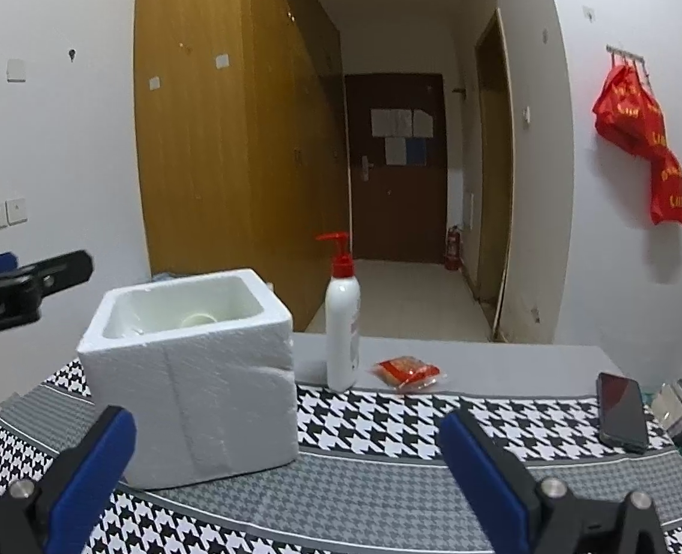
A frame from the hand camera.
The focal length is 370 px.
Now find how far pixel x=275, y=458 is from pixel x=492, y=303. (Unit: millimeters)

Approximately 2736 mm.

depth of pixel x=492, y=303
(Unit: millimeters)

I'd say 2748 mm.

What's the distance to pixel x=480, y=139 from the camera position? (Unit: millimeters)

Estimated at 2673 mm.

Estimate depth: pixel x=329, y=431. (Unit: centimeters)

It's 38.7 cm away.

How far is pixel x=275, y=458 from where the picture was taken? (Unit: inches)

About 12.7 in.

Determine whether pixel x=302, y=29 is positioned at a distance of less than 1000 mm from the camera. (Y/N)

N

